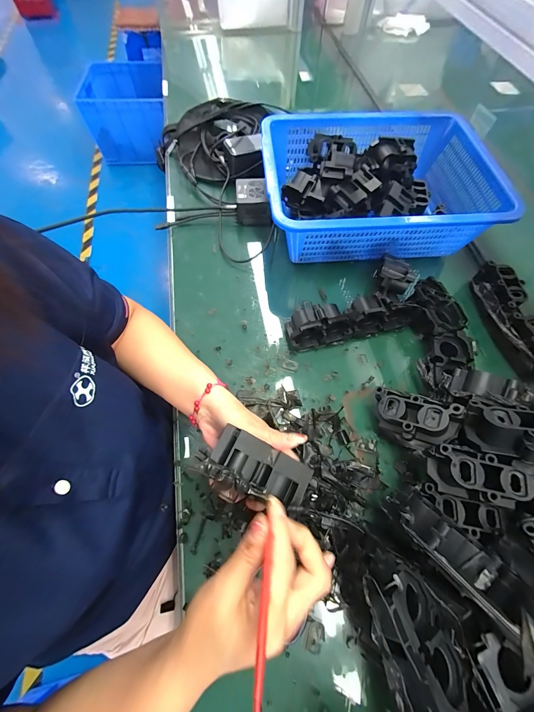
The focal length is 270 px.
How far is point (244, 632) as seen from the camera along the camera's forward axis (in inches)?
6.83

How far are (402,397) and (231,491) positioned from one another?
9.66 inches

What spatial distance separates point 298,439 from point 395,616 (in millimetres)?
156

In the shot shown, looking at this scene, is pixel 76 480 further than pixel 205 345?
No

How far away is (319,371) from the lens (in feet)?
1.430

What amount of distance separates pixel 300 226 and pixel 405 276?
17.7cm

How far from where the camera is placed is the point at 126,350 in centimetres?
34.7

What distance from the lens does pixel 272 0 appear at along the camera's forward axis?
1.009 meters

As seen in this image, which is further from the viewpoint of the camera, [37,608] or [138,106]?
[138,106]

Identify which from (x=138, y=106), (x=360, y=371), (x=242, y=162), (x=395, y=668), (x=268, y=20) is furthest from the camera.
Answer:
(x=138, y=106)

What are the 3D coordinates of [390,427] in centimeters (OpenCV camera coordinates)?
(17.0, 9.9, 37.7)

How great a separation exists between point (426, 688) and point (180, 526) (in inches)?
10.46

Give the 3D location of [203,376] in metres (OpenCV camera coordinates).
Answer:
(-0.074, 0.024, 0.323)

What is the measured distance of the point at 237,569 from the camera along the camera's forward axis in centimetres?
19.2

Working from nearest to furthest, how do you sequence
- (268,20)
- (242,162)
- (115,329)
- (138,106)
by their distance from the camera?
(115,329)
(242,162)
(268,20)
(138,106)

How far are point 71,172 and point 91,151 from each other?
27.1 centimetres

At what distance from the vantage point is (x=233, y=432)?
0.262m

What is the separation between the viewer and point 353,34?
1.101m

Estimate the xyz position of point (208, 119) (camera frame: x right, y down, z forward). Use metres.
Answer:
(-0.145, -0.590, 0.684)

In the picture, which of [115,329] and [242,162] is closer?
[115,329]

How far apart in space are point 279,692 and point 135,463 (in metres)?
0.274

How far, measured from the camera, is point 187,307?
1.581ft

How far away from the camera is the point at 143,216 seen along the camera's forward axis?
65.83 inches
